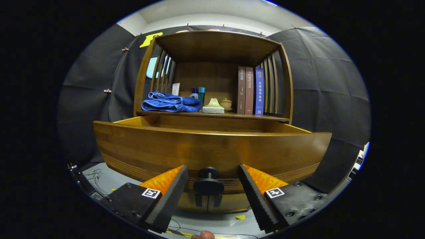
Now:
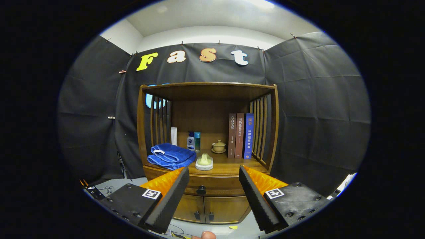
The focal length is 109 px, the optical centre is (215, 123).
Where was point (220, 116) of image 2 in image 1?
[226, 77]
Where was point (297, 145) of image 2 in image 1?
[302, 118]
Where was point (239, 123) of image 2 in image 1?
[249, 75]
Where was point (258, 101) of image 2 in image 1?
[266, 61]
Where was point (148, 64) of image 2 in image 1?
[151, 41]
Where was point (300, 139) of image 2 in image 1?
[305, 111]
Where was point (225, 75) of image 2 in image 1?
hidden
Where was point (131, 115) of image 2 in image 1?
[128, 88]
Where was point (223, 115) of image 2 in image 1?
[229, 75]
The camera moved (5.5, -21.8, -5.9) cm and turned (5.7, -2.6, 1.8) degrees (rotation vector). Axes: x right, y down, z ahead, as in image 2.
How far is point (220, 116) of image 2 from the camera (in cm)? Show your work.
In image 1: (226, 77)
Lens distortion: too large to triangulate
Depth by eye ≈ 69.5 cm
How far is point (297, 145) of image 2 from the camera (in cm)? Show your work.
In image 1: (302, 118)
Lens distortion: too large to triangulate
Depth by eye ≈ 70.6 cm
